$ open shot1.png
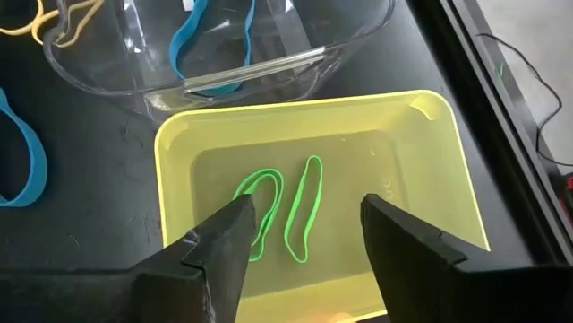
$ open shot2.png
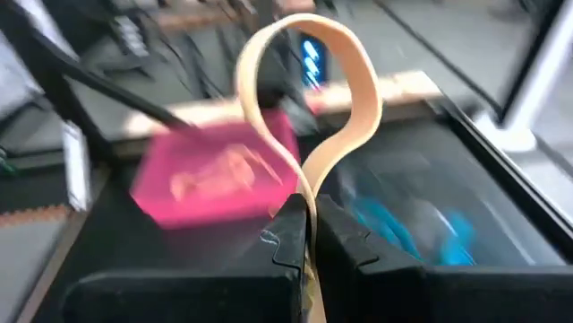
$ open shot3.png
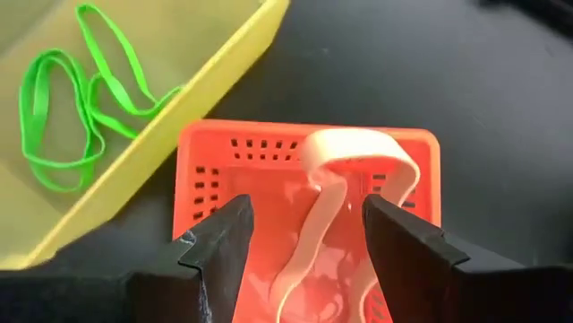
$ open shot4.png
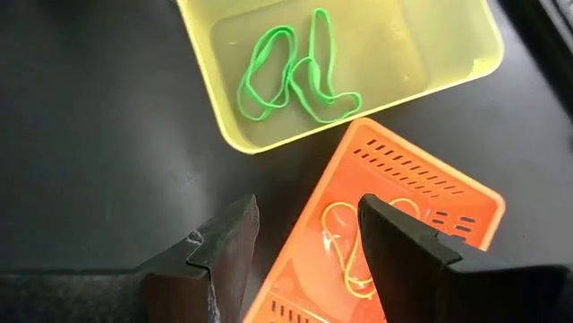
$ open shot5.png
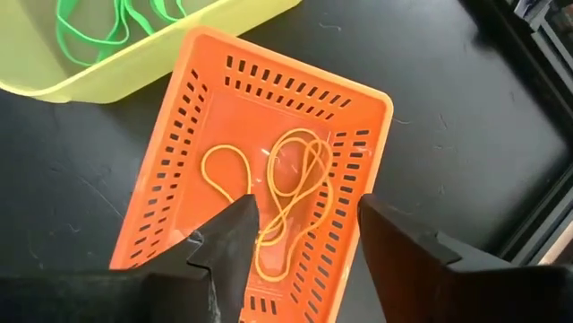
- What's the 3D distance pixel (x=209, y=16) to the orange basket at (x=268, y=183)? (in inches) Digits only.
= 4.3
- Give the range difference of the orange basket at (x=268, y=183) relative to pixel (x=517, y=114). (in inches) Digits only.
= -1.7
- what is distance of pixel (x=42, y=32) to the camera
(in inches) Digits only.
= 7.0
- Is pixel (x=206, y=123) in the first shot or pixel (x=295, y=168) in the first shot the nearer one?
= pixel (x=206, y=123) in the first shot
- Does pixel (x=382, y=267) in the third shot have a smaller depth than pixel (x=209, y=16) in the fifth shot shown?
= yes
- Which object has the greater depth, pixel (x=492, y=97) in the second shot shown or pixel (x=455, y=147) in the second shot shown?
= pixel (x=492, y=97) in the second shot shown
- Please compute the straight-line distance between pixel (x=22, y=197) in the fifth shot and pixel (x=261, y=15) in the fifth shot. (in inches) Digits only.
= 7.4
